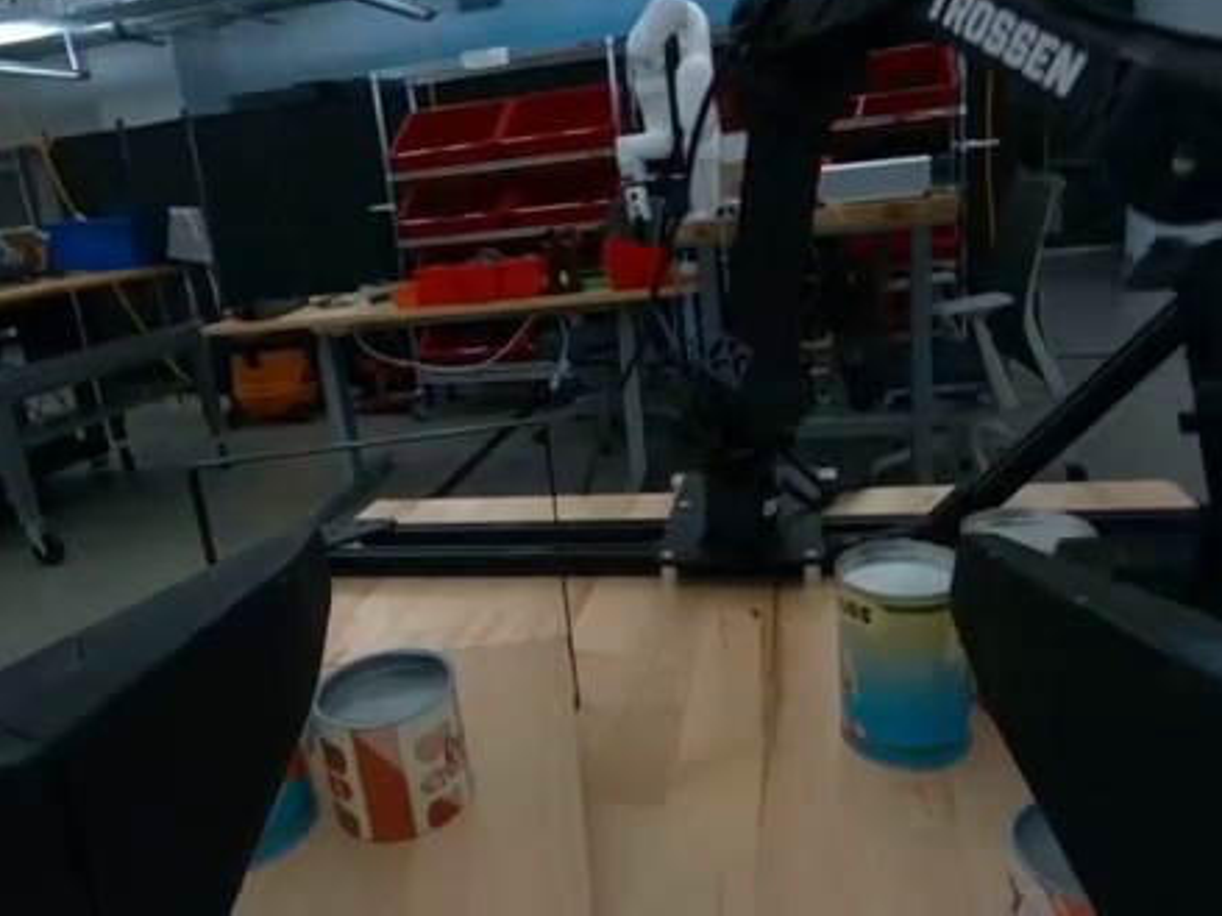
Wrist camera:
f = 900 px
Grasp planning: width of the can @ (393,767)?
6.1 cm
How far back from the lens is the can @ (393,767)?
37.9 cm
